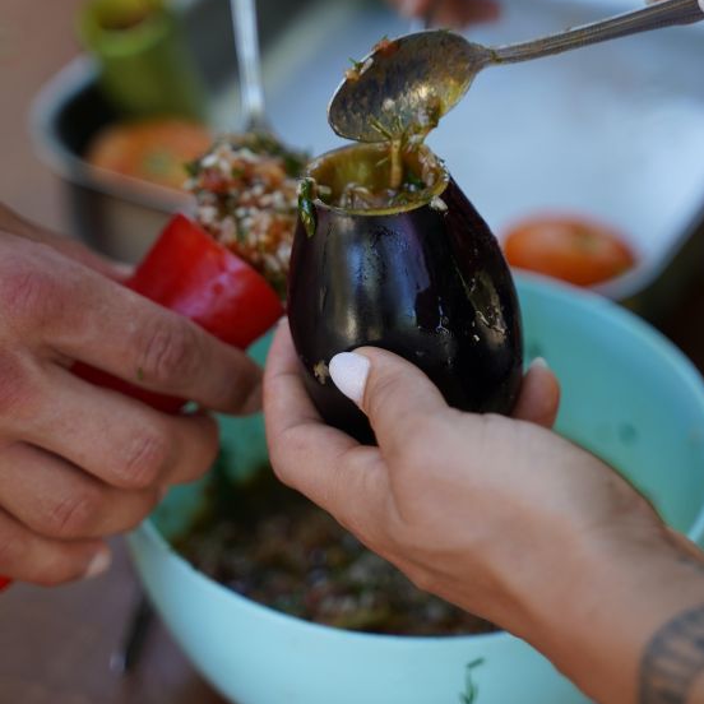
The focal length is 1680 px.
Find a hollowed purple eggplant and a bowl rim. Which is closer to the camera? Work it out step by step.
Hollowed purple eggplant: pixel (401, 285), depth ~ 53.6 cm
Bowl rim: pixel (592, 305), depth ~ 71.4 cm
Comparison: 53.6 < 71.4
Answer: hollowed purple eggplant
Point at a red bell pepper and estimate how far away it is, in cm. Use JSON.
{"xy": [197, 296], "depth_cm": 61.8}
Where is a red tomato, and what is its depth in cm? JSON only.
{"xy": [568, 250], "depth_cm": 86.4}
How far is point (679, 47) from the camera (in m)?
1.107
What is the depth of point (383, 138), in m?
0.580
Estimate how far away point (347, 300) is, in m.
0.540
